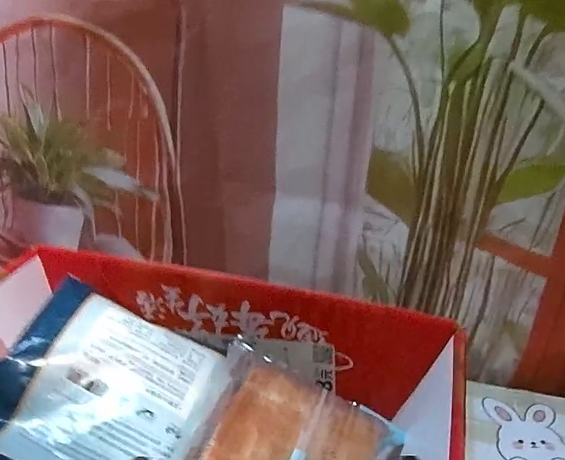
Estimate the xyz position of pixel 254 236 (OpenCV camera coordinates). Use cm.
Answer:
(-3.1, 0.7, 56.6)

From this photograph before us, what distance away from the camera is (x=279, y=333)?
0.325 m

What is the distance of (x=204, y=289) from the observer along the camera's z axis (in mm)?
332

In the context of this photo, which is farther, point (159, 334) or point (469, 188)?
point (469, 188)

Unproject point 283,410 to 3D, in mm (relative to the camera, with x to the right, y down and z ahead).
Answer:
(1, 92, 249)

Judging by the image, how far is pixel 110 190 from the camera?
24.26 inches

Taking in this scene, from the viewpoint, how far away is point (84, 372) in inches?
9.37

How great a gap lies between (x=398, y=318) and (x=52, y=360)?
200mm

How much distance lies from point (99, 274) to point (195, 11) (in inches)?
11.79

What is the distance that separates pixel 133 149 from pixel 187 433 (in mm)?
420

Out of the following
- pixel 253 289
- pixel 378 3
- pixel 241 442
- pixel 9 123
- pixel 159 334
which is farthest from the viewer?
pixel 9 123

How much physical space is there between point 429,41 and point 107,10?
0.350 metres

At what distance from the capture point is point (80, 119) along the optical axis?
23.38 inches

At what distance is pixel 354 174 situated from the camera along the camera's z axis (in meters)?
0.499

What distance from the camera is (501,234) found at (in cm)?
45.6

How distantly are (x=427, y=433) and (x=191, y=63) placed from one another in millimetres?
430

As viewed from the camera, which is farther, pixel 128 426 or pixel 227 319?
pixel 227 319

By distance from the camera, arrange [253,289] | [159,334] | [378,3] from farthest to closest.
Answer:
[378,3]
[253,289]
[159,334]

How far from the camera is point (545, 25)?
379 millimetres

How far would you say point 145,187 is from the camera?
596mm

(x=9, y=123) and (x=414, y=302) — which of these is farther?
(x=9, y=123)

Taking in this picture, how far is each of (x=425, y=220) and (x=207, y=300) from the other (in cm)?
25.0

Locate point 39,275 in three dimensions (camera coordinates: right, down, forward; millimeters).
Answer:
(-188, 28, 362)
